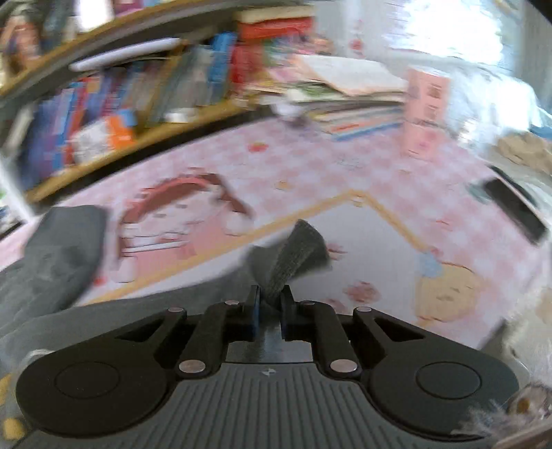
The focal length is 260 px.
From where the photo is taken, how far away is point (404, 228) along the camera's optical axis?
29.3 cm

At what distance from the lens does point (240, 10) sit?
1.520 feet

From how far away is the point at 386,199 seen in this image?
1.098 feet

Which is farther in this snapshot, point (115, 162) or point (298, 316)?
point (115, 162)

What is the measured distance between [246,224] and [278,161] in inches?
6.14

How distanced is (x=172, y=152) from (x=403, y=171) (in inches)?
18.33

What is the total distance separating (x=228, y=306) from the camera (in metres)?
0.091

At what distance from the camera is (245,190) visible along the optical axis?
385mm

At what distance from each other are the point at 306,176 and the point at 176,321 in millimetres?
345

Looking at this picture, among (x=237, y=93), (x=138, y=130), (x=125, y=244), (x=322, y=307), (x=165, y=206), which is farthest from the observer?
(x=237, y=93)

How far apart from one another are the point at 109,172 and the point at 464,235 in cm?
72.0

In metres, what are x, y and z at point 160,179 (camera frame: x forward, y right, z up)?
(0.449, -0.201, 0.096)

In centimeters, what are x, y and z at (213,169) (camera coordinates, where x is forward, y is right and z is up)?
(44.3, -9.8, 10.9)

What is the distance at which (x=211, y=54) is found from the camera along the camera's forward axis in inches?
19.77

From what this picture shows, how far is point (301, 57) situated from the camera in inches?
18.82

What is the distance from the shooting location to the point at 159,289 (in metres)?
0.277

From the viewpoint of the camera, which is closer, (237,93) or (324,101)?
(324,101)

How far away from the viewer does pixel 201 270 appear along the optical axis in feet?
0.953

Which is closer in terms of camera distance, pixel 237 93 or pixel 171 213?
pixel 171 213

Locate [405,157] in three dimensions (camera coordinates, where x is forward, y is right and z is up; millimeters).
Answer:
(405, 248, 131)

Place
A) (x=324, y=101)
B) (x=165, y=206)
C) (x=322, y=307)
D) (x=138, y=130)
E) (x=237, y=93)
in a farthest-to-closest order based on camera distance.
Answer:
(x=237, y=93)
(x=138, y=130)
(x=324, y=101)
(x=165, y=206)
(x=322, y=307)

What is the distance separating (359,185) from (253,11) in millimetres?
500

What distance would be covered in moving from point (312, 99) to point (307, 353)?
1.346 feet
